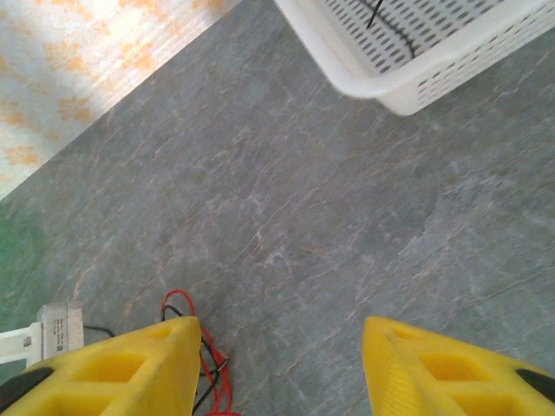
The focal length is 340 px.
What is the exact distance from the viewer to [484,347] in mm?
233

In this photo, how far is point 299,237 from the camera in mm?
325

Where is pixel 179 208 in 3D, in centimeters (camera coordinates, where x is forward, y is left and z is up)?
(41.3, 12.4, -0.4)

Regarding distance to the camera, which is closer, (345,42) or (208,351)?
(208,351)

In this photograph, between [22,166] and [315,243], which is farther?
[22,166]

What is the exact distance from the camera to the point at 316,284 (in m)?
0.30

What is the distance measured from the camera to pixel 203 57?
48.3 cm

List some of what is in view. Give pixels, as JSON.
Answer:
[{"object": "white basket", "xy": [415, 82]}]

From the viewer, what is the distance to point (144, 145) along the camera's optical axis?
1.593 ft

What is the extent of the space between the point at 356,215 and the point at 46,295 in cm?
46.7

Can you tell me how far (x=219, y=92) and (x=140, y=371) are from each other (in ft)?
1.39

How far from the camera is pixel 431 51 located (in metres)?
0.20

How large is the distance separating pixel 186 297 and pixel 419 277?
23.8 cm

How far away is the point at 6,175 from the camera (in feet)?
2.01

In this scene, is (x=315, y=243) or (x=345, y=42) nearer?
(x=315, y=243)

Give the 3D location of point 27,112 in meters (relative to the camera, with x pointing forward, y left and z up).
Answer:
(0.525, 0.397, 0.145)

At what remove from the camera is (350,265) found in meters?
0.29

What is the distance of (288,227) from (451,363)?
265 mm
